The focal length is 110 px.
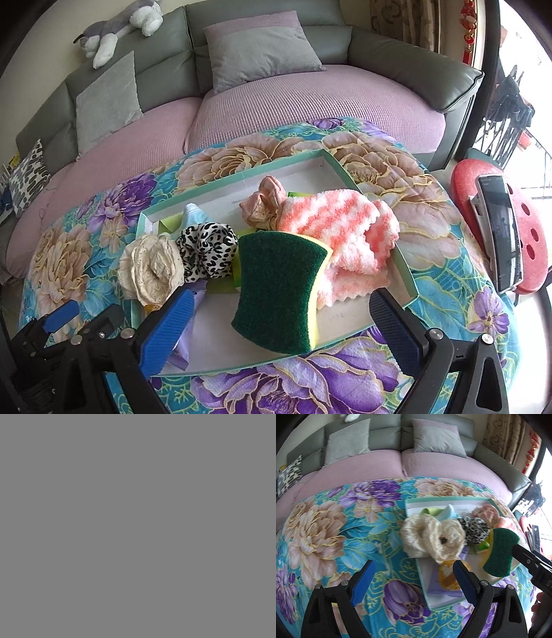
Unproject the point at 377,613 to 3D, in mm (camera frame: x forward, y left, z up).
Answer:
(137, 63, -140)

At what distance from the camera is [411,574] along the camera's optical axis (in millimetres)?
180

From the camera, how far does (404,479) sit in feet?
1.095

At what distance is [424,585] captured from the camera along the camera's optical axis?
0.168m

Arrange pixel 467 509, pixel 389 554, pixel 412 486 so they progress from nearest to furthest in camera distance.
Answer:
1. pixel 389 554
2. pixel 467 509
3. pixel 412 486

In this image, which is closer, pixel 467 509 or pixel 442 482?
pixel 467 509

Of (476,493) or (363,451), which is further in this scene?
(363,451)

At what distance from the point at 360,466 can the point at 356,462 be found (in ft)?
0.275

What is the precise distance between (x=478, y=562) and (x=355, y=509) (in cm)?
32.8

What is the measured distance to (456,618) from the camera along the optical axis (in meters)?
0.133

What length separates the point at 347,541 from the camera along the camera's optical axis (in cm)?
20.0

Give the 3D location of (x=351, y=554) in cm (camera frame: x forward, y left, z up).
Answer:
(18.6, 12.7, -4.5)

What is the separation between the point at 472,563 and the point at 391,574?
16.2cm

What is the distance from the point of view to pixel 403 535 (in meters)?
0.172

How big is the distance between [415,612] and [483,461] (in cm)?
111.7

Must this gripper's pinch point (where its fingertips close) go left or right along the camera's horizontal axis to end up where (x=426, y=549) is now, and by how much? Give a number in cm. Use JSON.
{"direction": "right", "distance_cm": 2.0}

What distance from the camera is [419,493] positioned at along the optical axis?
293 millimetres

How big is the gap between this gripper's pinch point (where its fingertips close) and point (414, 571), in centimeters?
6.4

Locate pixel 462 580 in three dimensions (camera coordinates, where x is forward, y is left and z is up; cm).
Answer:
(8.7, -4.7, -4.5)

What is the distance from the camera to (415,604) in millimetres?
152

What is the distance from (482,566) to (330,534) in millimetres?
348

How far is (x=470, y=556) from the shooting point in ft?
0.646

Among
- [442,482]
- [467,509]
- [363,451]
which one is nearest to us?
[467,509]

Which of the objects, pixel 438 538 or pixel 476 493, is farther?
pixel 476 493

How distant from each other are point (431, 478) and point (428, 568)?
0.315 metres

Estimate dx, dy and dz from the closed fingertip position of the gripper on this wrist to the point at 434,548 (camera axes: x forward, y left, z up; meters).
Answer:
(0.026, -0.032, 0.011)

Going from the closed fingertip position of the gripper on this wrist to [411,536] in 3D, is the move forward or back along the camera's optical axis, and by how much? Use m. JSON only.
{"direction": "forward", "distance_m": 0.037}
